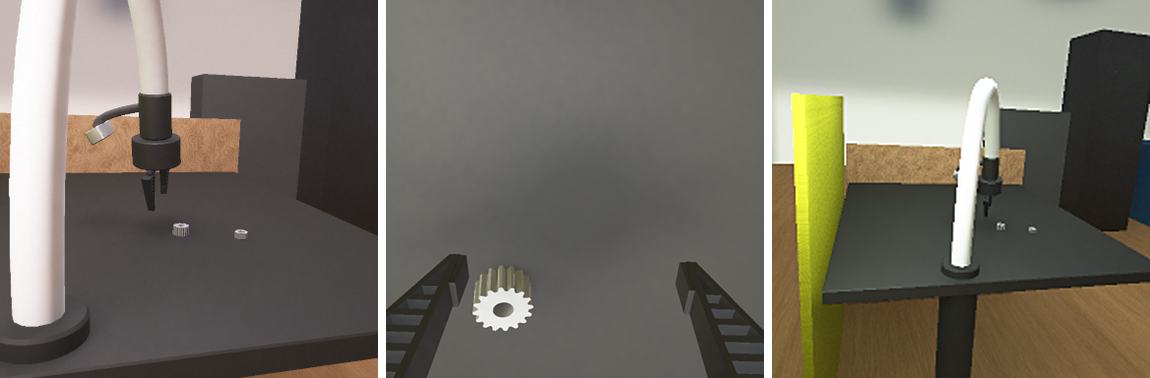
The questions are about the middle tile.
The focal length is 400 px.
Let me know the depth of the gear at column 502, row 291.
175 millimeters
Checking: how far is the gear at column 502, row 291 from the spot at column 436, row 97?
86 millimeters
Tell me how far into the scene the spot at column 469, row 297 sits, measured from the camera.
194 millimeters
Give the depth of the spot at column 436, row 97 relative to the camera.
145 millimeters
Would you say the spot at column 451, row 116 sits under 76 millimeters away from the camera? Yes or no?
no
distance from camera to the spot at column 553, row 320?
210 millimeters
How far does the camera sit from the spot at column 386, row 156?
153 millimeters
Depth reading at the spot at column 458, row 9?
132 millimeters
